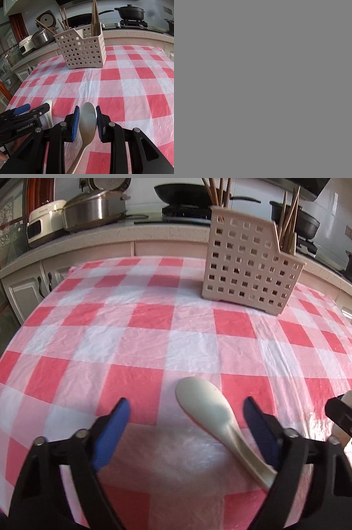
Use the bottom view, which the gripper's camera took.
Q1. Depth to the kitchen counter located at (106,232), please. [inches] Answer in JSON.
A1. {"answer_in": 13.1}

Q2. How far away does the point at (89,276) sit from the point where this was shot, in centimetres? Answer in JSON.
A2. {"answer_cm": 32.2}

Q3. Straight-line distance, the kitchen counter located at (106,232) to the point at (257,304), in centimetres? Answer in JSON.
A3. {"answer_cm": 41.4}

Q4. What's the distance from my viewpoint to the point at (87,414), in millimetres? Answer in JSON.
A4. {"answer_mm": 130}

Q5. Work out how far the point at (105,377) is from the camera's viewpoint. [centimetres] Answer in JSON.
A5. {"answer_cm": 15.6}

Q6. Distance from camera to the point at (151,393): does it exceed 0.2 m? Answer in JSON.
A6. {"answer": false}

